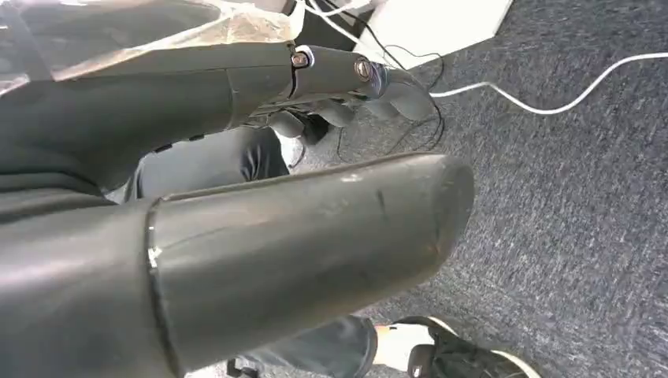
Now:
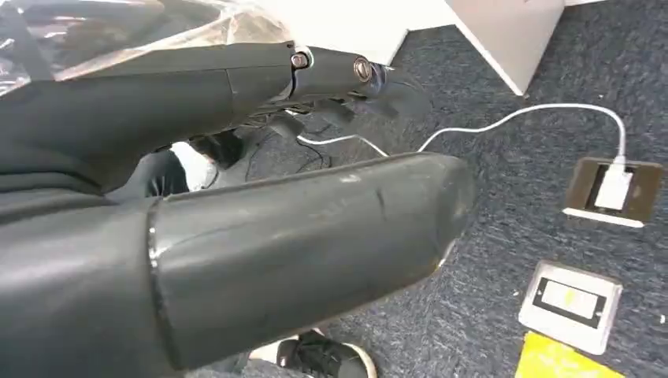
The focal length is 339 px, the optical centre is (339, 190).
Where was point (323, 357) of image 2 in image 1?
[471, 369]
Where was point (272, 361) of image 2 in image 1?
[402, 370]
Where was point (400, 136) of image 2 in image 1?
[545, 80]
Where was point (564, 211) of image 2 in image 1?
out of view
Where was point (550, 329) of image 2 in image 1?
out of view
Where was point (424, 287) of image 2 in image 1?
[619, 280]
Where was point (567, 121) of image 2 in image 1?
out of view
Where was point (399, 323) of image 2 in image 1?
[580, 329]
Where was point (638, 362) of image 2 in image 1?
out of view
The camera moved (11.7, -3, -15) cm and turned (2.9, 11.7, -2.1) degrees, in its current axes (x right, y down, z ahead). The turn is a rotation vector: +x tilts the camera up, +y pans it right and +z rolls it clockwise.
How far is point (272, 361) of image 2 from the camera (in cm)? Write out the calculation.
Match in image 1: (402, 370)
Lens distortion: small
Corrected for the turn = (402, 370) rotated by (-2.9, -11.7, 2.1) degrees = (326, 391)
Shift in x = 326 - 272 = 54 px
Pixels from centre = 326 - 339 = -13 px
Depth = (focal length * move right - pixels from centre * move ahead) / shift = (339 * 11.7 - (-13) * (-15)) / 54 = (3966.3 - 195) / 54 = 3771.3 / 54 = 69.8 cm
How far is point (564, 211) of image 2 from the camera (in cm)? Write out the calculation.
Match in image 1: out of view, so can't triangulate
Depth by eye ≈ 60.7 cm
